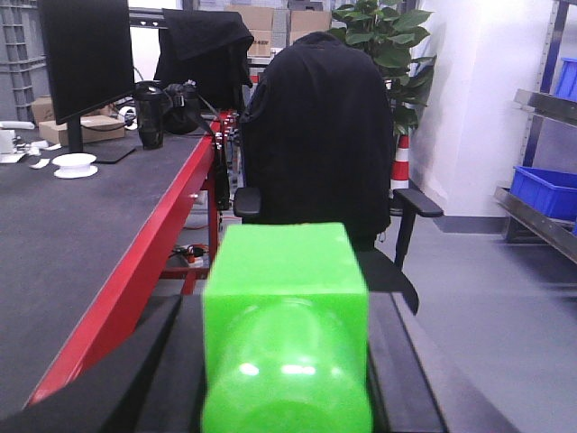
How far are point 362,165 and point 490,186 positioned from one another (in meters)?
1.49

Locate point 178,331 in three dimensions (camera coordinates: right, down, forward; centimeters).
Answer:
(-2.2, 3.0, 9.9)

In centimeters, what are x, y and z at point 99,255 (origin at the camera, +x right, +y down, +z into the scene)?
(-32.7, 10.8, 82.8)

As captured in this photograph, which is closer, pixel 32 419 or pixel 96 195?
pixel 32 419

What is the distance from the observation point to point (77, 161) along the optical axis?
125.4 centimetres

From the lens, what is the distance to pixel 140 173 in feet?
4.10

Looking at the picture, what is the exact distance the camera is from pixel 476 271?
2.40 meters

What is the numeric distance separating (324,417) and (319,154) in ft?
5.09

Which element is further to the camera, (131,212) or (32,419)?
(131,212)

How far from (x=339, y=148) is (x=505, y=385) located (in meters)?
1.06

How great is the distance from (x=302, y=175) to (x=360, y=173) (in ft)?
0.80

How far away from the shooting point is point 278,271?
0.09 meters

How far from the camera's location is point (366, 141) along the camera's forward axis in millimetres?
1455

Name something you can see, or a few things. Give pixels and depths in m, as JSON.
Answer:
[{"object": "bright green block", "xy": [288, 351], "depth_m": 0.074}, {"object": "conveyor", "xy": [63, 225], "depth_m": 0.935}, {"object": "monitor", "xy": [85, 62], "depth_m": 1.328}]

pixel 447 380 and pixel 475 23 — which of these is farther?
pixel 475 23

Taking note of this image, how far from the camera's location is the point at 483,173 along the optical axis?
2719 millimetres

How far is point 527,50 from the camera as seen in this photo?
8.098 feet

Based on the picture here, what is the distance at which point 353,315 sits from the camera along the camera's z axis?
84 mm
